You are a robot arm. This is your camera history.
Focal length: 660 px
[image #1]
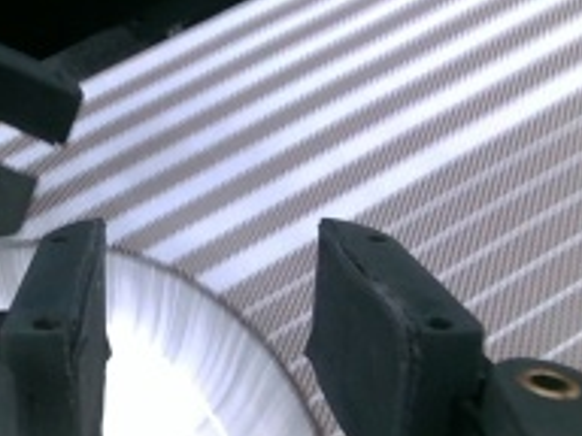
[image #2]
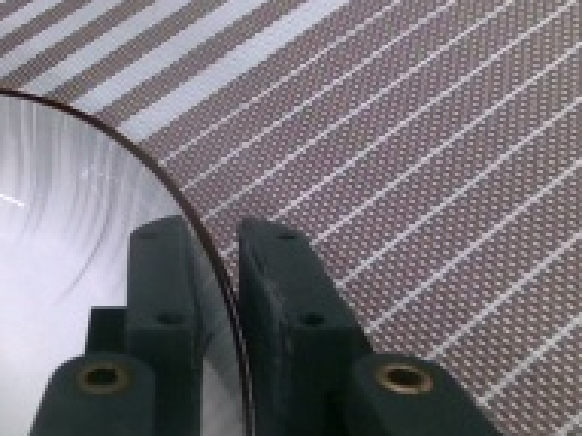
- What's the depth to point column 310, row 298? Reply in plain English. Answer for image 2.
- Roughly 0.083 metres from the viewpoint.
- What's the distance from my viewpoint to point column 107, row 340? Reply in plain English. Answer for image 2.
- About 0.080 metres from the camera.
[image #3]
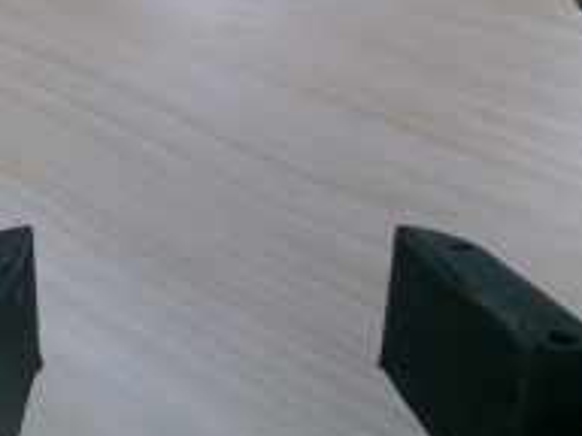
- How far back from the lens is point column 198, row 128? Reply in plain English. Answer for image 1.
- That's 0.291 metres.
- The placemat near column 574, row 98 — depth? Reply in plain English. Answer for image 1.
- About 0.283 metres.
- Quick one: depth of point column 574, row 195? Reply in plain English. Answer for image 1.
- Looks like 0.250 metres.
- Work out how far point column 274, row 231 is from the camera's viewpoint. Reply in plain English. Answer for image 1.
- Looks like 0.249 metres.
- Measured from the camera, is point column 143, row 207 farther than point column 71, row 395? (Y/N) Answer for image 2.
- Y
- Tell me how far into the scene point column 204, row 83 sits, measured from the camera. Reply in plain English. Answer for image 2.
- Roughly 0.209 metres from the viewpoint.
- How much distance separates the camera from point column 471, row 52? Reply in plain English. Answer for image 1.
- Roughly 0.307 metres.
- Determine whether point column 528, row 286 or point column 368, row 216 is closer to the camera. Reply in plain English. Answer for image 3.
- Point column 528, row 286 is in front.
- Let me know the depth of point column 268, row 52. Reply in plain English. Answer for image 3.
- Looks like 0.257 metres.
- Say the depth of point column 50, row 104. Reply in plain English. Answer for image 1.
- Close to 0.211 metres.
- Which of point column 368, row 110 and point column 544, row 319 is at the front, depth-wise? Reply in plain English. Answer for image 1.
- Point column 544, row 319, I think.
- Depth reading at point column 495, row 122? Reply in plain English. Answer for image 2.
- 0.185 metres.
